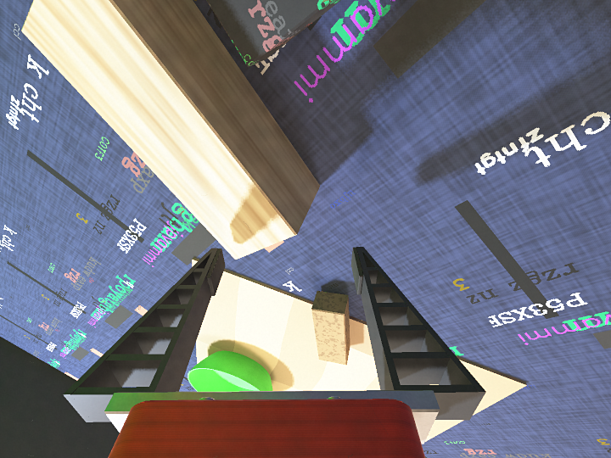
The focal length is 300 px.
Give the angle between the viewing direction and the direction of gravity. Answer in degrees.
41

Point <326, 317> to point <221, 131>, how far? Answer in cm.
15

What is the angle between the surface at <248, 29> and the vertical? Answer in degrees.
90

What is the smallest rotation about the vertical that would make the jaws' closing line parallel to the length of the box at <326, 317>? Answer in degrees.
84

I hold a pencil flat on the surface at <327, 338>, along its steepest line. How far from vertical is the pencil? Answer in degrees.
90

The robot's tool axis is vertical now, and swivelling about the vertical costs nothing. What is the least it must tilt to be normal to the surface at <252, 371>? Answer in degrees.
64

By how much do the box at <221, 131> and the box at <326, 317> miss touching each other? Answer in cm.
8

